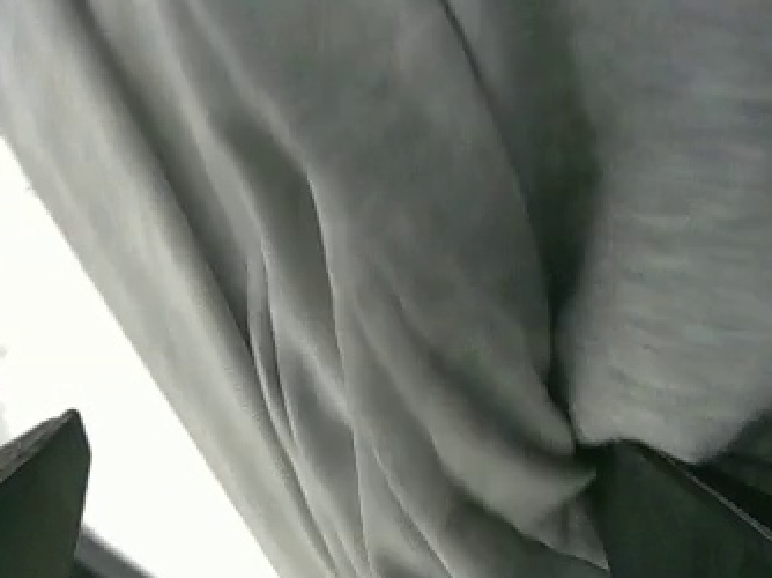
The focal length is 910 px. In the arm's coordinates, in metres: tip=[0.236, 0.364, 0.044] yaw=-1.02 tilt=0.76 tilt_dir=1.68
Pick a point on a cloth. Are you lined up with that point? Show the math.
Cloth: pixel (387, 68)
Spot straight below the gripper: (344, 432)
Gap right in the image ≈ -0.003 m
Gap up in the image ≈ 0.058 m
Image right, in the arm's axes = (cos(yaw), sin(yaw)) = (cos(-1.02), sin(-1.02)) = (0.523, -0.852)
Image up, in the arm's axes = (-sin(yaw), cos(yaw)) = (0.852, 0.523)
Move = gap right × image right + gap up × image up = -0.003 × (0.523, -0.852) + 0.058 × (0.852, 0.523) = (0.048, 0.033) m
Goal = tip + move = (0.236, 0.364) + (0.048, 0.033) = (0.284, 0.397) m
Distance to move = √(0.048² + 0.033²) = 0.058 m
Lined up (within 0.02 m)? 0.058 ≥ 0.02, so no
